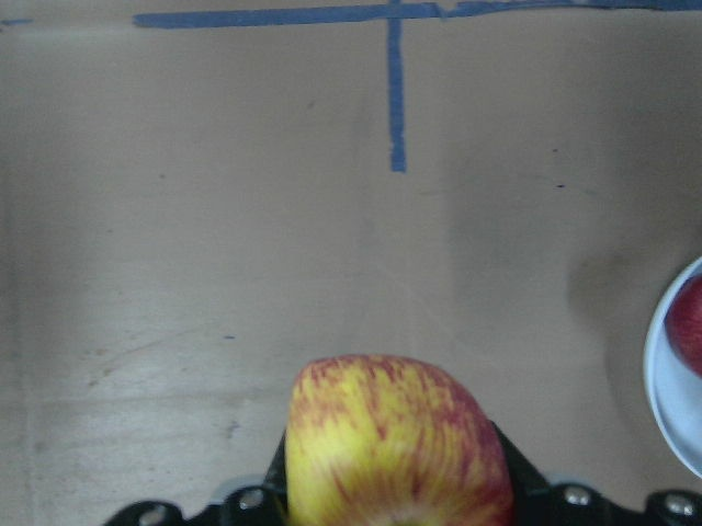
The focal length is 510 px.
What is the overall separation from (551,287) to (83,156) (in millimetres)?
313

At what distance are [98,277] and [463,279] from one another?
235mm

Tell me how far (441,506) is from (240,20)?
309mm

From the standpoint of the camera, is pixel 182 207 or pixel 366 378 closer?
pixel 366 378

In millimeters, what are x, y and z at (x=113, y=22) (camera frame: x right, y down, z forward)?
(-148, -151, 315)

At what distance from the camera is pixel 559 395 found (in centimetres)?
34.5

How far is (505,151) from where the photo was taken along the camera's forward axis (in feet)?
1.093

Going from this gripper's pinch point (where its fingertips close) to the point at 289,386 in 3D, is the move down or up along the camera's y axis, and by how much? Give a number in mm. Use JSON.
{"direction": "down", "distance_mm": 22}

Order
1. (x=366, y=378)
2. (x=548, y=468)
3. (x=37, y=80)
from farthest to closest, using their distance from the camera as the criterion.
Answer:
(x=548, y=468)
(x=37, y=80)
(x=366, y=378)

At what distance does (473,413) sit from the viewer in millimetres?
121

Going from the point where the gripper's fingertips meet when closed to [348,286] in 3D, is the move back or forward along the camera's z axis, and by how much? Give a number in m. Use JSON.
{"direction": "forward", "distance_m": 0.172}

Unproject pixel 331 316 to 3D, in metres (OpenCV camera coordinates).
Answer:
(-0.013, 0.034, 0.333)

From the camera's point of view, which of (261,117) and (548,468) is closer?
(261,117)

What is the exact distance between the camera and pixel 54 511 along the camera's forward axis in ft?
1.083

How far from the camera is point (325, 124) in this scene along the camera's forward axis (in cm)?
32.6

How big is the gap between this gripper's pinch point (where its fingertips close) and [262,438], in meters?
0.198

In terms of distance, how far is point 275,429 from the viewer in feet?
1.102

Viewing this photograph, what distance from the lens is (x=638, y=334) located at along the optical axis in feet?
1.133

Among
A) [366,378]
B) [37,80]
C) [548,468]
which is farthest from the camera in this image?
[548,468]

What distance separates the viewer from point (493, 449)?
11.5 cm

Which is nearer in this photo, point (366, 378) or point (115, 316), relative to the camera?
point (366, 378)

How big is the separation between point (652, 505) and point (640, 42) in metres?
0.327

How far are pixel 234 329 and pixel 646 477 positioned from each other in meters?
0.301

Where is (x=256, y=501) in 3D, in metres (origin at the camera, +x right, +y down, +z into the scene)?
(-0.021, 0.052, 0.111)

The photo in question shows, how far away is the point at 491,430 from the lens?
4.83 inches

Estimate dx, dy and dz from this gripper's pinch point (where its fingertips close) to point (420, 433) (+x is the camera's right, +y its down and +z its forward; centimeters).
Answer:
(0.2, -2.2, -5.3)

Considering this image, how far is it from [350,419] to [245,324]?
0.232 meters
